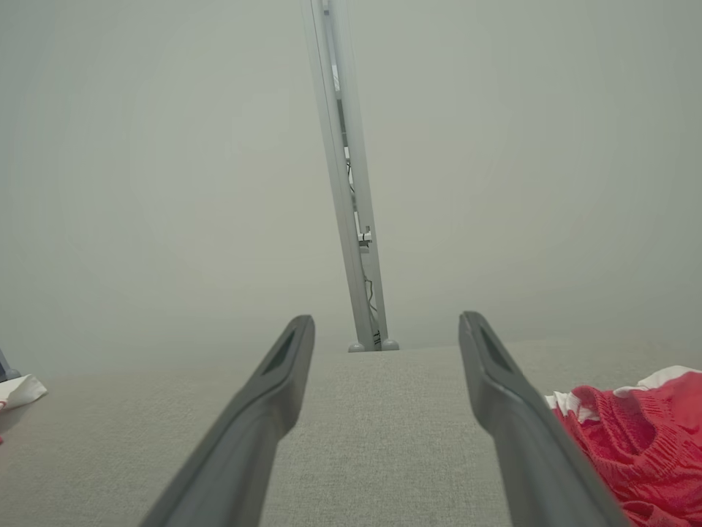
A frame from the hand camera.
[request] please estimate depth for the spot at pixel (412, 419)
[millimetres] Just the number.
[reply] 330
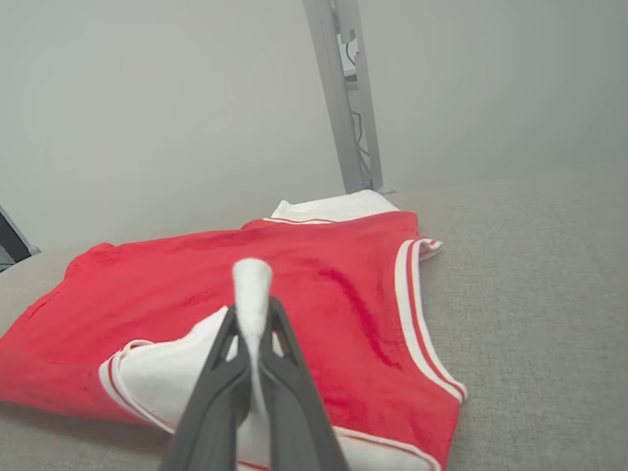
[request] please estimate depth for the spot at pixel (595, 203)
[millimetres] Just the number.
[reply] 320
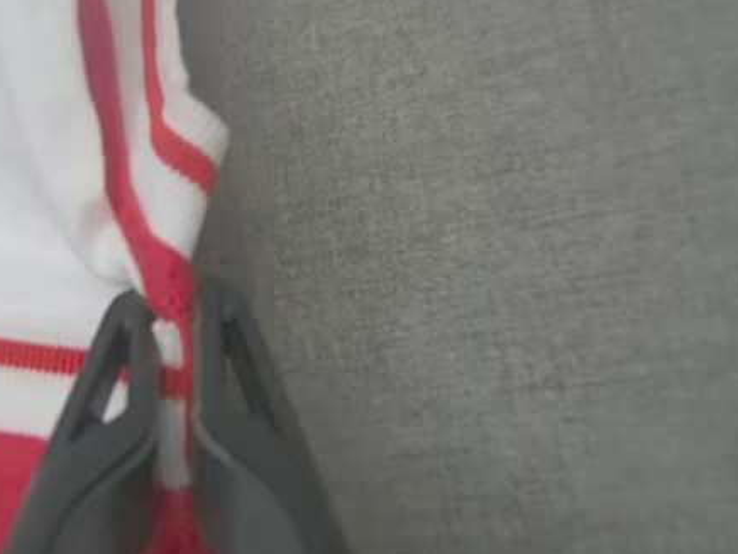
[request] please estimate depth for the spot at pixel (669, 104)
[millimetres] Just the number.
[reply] 122
